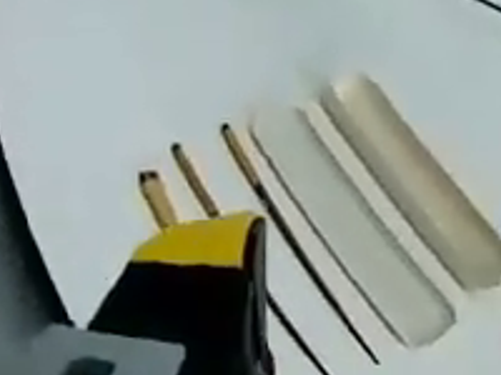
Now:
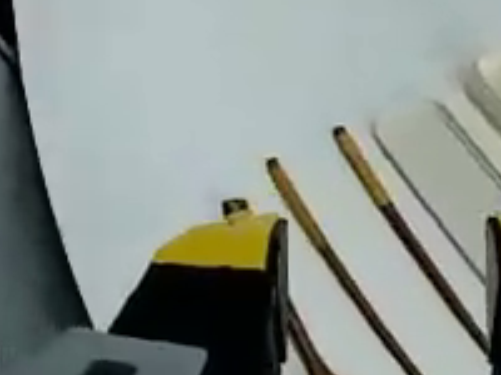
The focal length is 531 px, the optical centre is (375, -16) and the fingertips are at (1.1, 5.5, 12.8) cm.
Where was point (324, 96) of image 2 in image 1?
[215, 100]
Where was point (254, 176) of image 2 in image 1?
[163, 156]
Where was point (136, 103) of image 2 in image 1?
[72, 94]
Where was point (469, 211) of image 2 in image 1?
[326, 204]
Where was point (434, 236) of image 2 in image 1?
[299, 222]
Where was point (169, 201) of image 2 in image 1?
[98, 172]
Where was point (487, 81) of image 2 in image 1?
[339, 98]
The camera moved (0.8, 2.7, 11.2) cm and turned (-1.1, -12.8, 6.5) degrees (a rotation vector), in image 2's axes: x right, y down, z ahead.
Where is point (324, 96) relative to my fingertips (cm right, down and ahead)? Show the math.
In image 1: (215, 100)
Lens distortion: too large to triangulate
Depth ≈ 35.4 cm
Right of the camera ≈ -3.5 cm
Down from the camera ≈ 7.6 cm
From the fingertips = (right, down, depth) - fingertips = (-3.5, 7.6, 35.4) - (1.1, 5.5, 12.8) = (-4.6, 2.1, 22.6) cm
Is that point where the fingertips would close? no
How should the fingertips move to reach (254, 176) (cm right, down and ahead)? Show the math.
In image 1: (163, 156)
Lens distortion: too large to triangulate
Depth ≈ 29.7 cm
Right of the camera ≈ -7.2 cm
Down from the camera ≈ 11.5 cm
From the fingertips = (right, down, depth) - fingertips = (-7.2, 11.5, 29.7) - (1.1, 5.5, 12.8) = (-8.3, 6.0, 16.9) cm
Is that point where the fingertips would close? no
